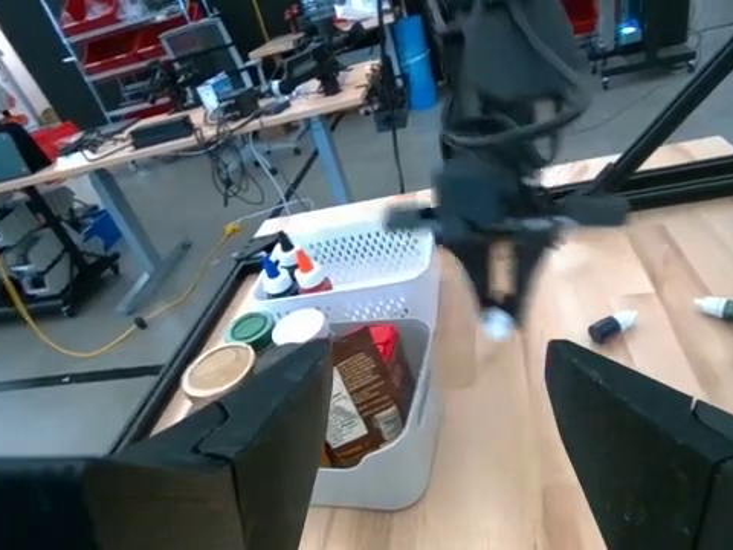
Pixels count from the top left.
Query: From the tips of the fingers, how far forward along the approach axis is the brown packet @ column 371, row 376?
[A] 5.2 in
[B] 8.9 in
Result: B
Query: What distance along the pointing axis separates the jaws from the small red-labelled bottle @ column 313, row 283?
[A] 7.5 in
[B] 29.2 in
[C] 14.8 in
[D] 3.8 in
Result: C
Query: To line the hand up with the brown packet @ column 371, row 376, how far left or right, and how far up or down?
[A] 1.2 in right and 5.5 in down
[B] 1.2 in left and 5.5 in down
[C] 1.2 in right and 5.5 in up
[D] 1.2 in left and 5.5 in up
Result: B
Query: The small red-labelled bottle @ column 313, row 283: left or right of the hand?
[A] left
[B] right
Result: A
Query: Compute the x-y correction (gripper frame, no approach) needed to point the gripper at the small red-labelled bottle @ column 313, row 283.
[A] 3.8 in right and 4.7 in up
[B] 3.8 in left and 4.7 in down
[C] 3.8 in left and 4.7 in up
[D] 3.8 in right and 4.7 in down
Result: B
